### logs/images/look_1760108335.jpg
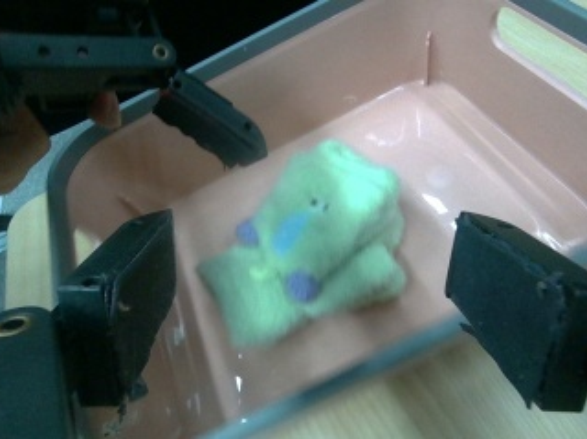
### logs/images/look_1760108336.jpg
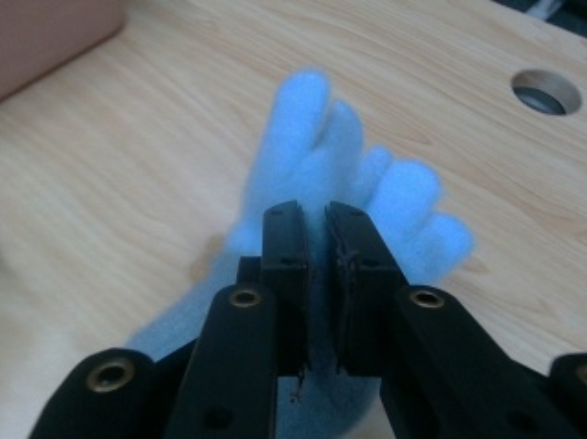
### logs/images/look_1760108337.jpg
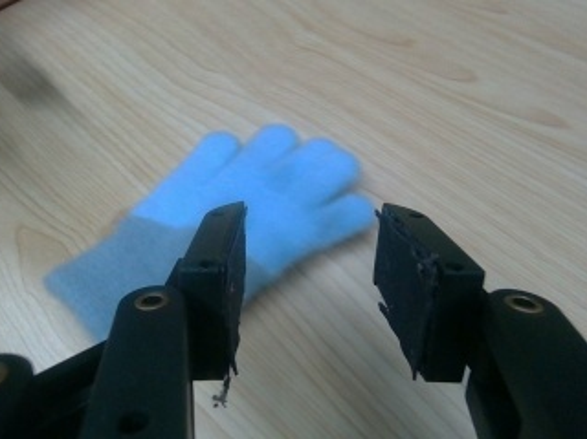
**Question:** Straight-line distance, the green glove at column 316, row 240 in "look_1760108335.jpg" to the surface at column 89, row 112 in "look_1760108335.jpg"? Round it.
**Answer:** 0.11 m

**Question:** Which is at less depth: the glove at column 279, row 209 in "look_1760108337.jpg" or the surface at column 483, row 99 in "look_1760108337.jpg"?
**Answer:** the glove at column 279, row 209 in "look_1760108337.jpg"

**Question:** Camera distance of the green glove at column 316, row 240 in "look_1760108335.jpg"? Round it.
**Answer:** 0.20 m

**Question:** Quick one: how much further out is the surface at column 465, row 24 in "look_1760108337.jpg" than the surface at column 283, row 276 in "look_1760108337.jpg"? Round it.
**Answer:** 0.08 m

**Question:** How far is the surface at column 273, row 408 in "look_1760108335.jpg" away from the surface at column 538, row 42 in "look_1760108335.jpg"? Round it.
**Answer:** 0.22 m

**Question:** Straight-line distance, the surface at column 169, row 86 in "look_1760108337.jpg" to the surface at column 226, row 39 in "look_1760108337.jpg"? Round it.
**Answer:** 0.05 m

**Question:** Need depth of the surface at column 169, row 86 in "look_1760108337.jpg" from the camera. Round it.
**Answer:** 0.22 m

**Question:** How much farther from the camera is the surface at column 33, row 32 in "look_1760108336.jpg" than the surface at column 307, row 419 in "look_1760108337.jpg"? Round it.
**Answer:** 0.11 m

